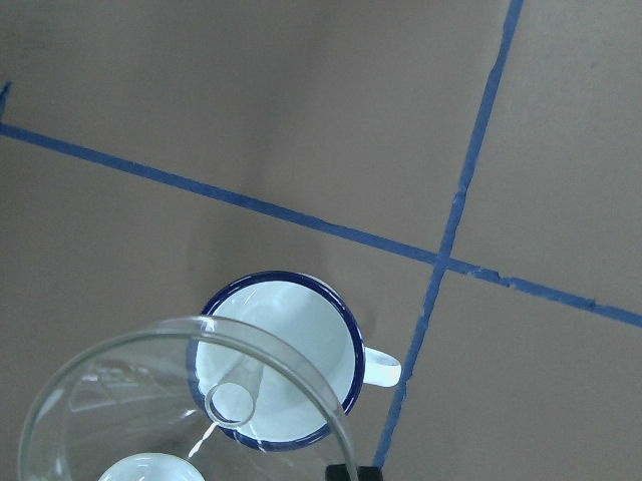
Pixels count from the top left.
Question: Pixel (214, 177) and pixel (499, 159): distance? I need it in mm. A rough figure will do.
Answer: approx. 235 millimeters

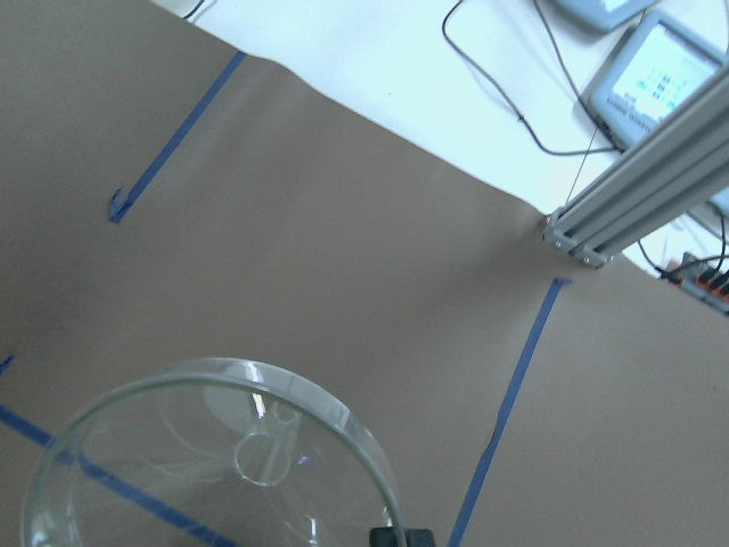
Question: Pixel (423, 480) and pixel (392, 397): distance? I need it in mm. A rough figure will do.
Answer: approx. 72 millimeters

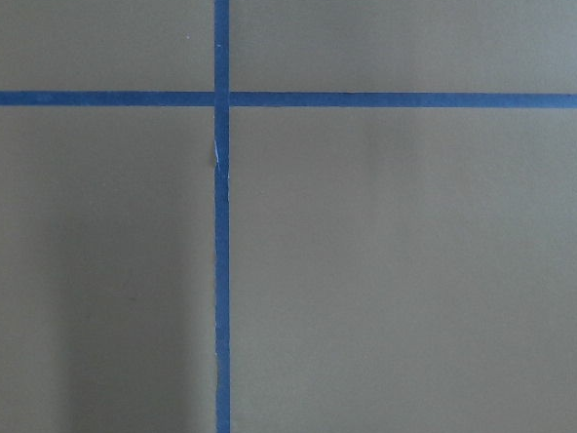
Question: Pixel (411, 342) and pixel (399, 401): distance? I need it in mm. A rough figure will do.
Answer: approx. 43 millimeters

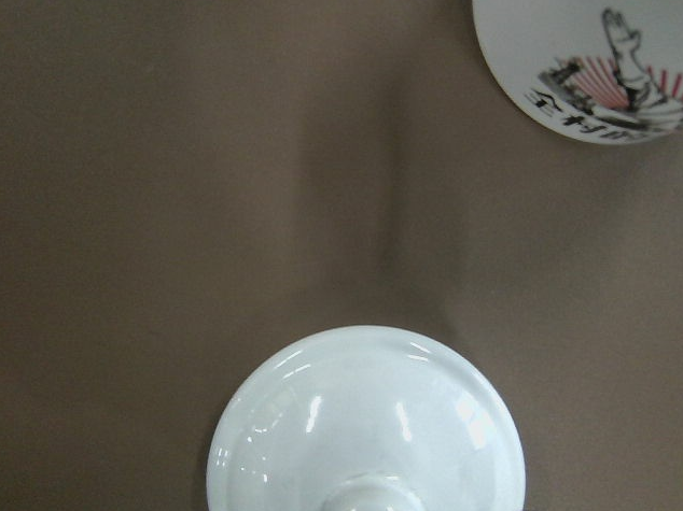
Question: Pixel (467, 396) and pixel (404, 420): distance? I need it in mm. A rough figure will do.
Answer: approx. 22 millimeters

